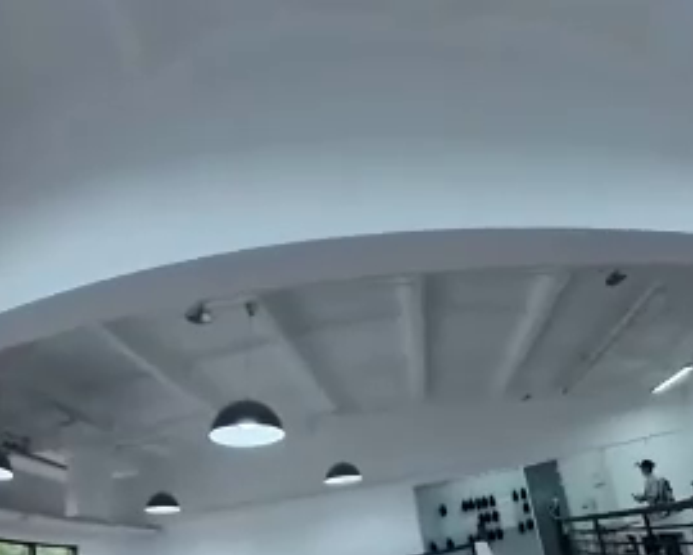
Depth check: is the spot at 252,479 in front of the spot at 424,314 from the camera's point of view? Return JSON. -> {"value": false}
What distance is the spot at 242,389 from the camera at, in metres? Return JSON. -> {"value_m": 5.43}
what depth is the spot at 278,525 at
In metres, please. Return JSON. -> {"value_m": 6.06}
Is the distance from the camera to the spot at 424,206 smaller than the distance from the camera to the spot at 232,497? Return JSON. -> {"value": true}
